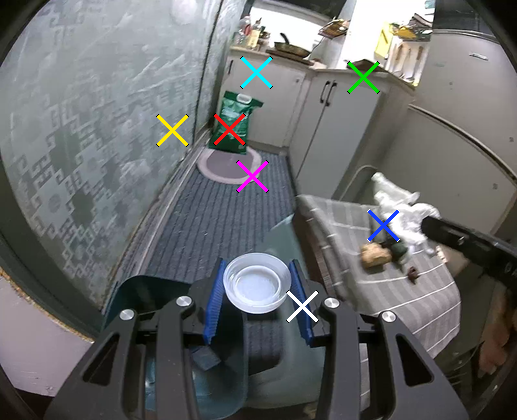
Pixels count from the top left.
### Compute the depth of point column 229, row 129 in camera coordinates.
Approx. 1229mm.

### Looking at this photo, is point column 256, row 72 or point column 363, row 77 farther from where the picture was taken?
Point column 256, row 72.

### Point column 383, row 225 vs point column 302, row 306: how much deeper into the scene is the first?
Approx. 150mm.

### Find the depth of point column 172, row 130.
Approx. 634mm.

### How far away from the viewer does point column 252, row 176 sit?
Approx. 1159mm.

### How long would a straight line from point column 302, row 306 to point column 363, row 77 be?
Approx. 769mm.

